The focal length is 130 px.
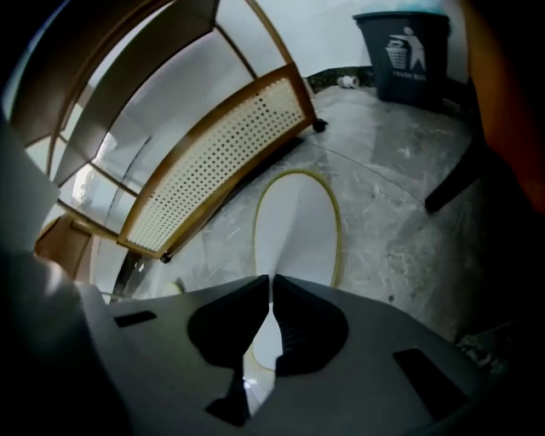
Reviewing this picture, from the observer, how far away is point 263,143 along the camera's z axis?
0.272 m

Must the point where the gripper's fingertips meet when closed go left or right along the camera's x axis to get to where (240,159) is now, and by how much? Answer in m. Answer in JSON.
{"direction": "left", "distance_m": 0.067}

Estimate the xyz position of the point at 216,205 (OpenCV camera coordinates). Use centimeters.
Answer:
(-15.2, -2.4, 33.0)

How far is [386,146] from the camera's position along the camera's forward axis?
21.0 centimetres

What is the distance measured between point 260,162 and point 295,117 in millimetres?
137

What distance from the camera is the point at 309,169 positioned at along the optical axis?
278 mm

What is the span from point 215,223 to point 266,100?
32.7 centimetres

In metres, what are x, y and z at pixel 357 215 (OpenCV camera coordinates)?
(0.135, 0.001, 0.186)

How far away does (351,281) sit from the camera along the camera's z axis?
148 millimetres

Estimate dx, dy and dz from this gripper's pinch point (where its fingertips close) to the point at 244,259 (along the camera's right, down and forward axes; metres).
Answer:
(-0.049, 0.036, 0.138)

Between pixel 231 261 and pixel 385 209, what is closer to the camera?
pixel 385 209

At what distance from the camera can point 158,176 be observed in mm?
212

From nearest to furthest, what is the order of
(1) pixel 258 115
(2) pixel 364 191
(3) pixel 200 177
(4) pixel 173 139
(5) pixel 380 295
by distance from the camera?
(5) pixel 380 295, (2) pixel 364 191, (1) pixel 258 115, (3) pixel 200 177, (4) pixel 173 139

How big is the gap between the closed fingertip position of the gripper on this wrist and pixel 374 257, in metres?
0.153

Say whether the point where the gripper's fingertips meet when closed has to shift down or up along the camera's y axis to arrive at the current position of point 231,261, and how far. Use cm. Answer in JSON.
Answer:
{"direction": "down", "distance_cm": 4.7}

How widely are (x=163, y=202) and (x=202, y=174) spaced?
119 millimetres

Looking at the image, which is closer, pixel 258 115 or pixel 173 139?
pixel 258 115

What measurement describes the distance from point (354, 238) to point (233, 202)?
11.76 inches

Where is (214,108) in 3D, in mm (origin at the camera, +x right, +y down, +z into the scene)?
(-108, -195, 185)

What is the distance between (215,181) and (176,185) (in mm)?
89

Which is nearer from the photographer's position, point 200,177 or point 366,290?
point 366,290

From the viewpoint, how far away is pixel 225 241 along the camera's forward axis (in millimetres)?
293

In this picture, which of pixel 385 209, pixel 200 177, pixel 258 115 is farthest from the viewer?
pixel 200 177

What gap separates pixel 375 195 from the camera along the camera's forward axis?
183 mm

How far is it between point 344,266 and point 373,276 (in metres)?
0.042

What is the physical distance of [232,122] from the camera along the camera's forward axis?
0.705 feet

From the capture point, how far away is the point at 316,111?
0.399m
